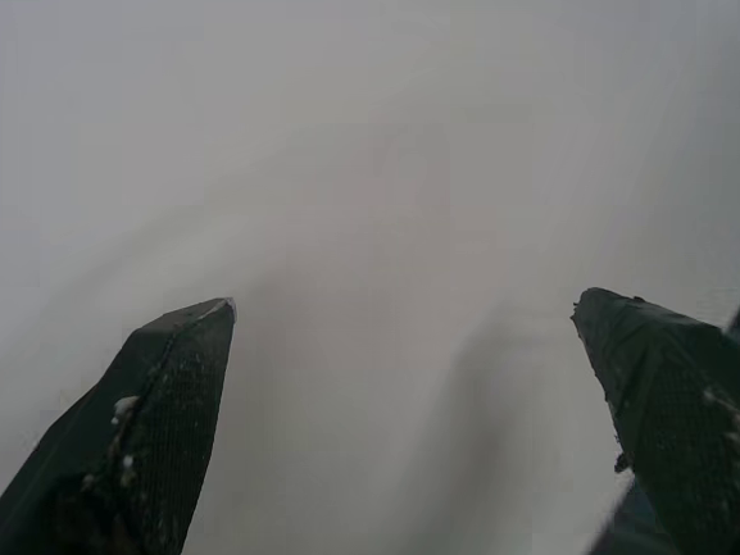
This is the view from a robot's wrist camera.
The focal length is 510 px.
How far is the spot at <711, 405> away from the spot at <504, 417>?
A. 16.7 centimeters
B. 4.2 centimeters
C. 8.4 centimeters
C.
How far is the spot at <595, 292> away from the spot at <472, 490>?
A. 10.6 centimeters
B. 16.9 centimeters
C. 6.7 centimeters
C.
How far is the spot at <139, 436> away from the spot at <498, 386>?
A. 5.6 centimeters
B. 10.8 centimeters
B.
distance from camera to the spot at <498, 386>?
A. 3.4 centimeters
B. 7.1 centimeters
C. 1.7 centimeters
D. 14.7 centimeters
D.
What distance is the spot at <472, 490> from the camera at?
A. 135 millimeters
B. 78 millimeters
A.
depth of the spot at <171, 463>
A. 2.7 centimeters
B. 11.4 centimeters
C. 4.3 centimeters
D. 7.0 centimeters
D.
